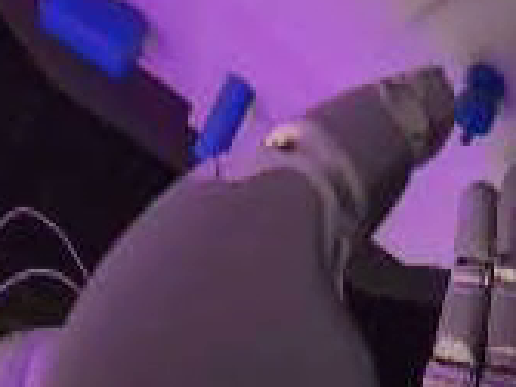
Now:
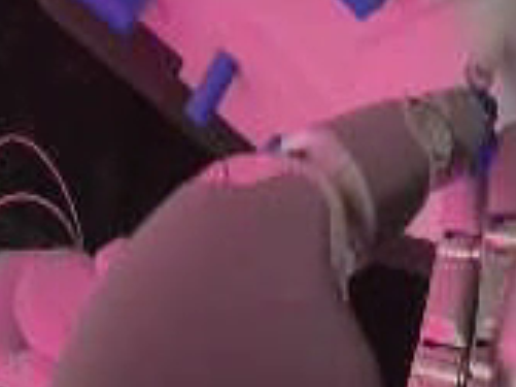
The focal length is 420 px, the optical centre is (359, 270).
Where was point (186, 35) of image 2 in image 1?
[189, 68]
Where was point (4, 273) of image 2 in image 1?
[17, 356]
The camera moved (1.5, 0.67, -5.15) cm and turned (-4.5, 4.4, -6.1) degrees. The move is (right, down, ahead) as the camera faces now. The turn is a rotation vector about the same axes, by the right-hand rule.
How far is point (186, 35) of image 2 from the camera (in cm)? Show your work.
In image 1: (189, 68)
Lens distortion: too large to triangulate
Depth ≈ 27.2 cm
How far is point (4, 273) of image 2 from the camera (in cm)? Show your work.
In image 1: (17, 356)
Lens distortion: too large to triangulate
Depth ≈ 29.4 cm
